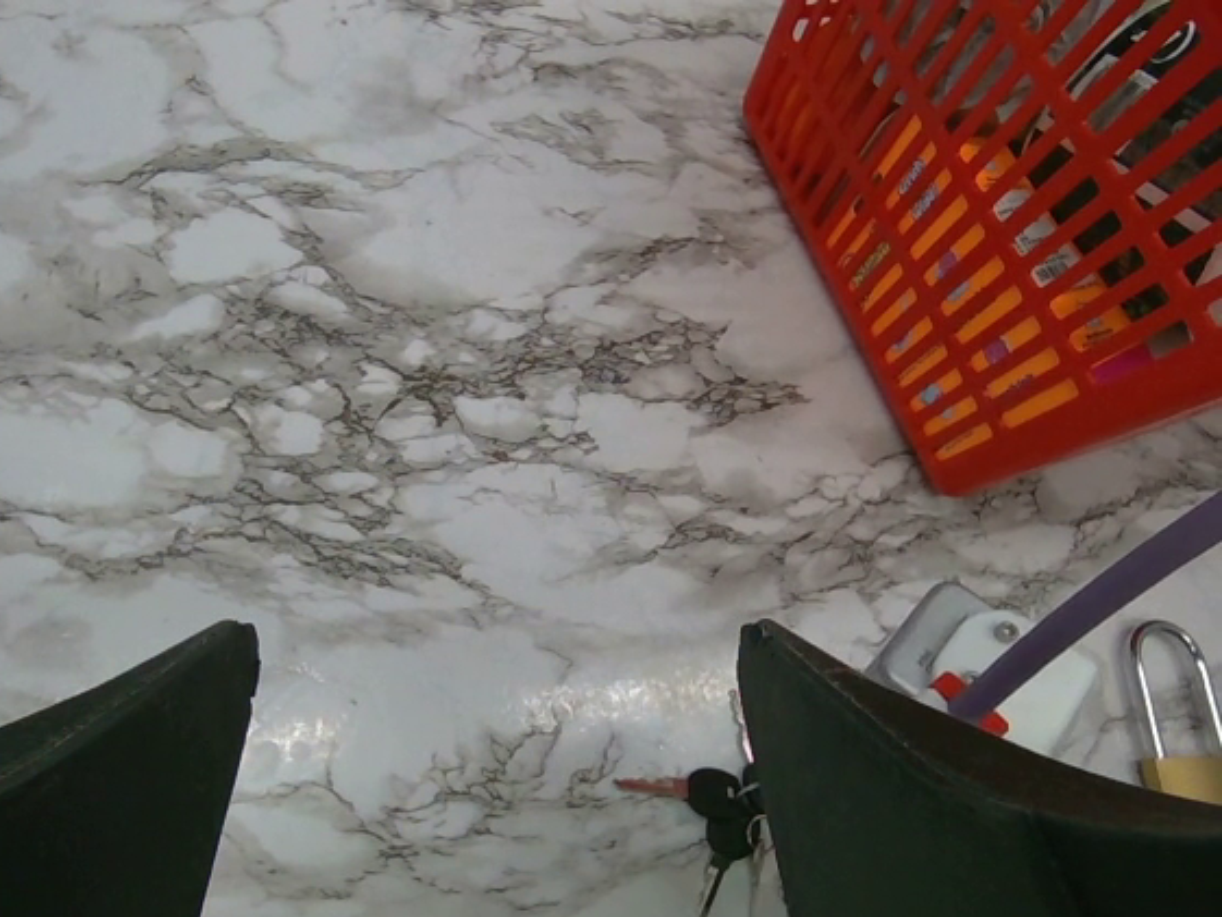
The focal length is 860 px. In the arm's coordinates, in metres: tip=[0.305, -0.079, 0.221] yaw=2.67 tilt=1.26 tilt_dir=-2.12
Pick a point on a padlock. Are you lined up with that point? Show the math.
Padlock: at (1181, 776)
Spot straight below the gripper: (392, 768)
Error right in the image: about 0.373 m
Error up in the image: about 0.002 m
Image right, in the arm's axes = (cos(yaw), sin(yaw)) = (cos(2.67), sin(2.67)) = (-0.891, 0.454)
Image up, in the arm's axes = (-sin(yaw), cos(yaw)) = (-0.454, -0.891)
Move = error right * image right + error up * image up = 0.373 * (-0.891, 0.454) + 0.002 * (-0.454, -0.891) = (-0.333, 0.168) m
Target = tip + move = (0.305, -0.079) + (-0.333, 0.168) = (-0.028, 0.089) m
Length of the move = sqrt((-0.333)^2 + 0.168^2) = 0.373 m
Lined up (within 0.02 m)? 0.373 >= 0.02, so no
